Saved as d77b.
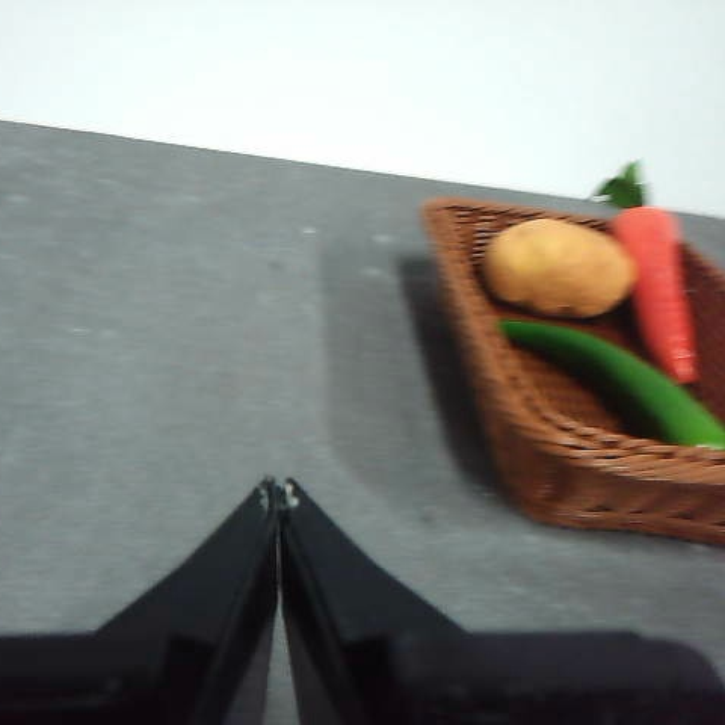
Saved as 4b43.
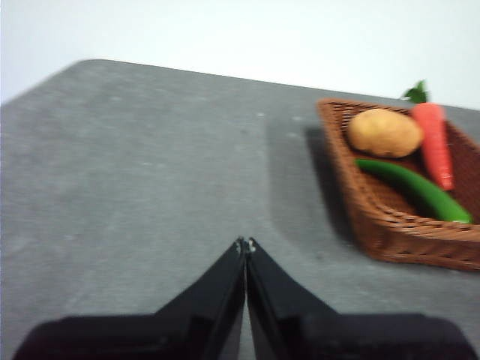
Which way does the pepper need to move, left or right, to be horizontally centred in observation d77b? left
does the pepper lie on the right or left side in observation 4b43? right
